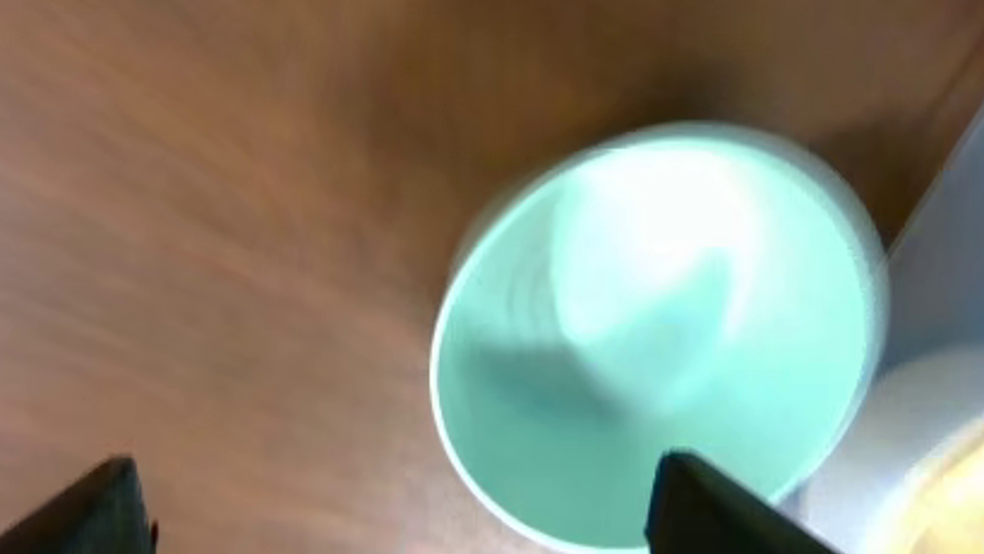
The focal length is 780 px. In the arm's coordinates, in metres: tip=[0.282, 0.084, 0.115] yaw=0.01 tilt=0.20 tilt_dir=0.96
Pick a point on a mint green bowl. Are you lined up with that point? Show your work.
Mint green bowl: at (663, 312)
Where the gripper would land: (350, 211)
Gap right in the picture ≈ 0.093 m
Gap up in the picture ≈ -0.034 m
Picture right, in the arm's axes = (cos(yaw), sin(yaw)) = (cos(0.01), sin(0.01)) = (1.000, 0.010)
Picture up, in the arm's axes = (-sin(yaw), cos(yaw)) = (-0.010, 1.000)
Move = gap right × picture right + gap up × picture up = 0.093 × (1.000, 0.010) + (-0.034) × (-0.010, 1.000) = (0.093, -0.033) m
Target = tip + move = (0.282, 0.084) + (0.093, -0.033) = (0.375, 0.051) m
Length of the move = √(0.093² + (-0.033)²) = 0.099 m
Lined up (within 0.02 m)? 0.099 ≥ 0.02, so no
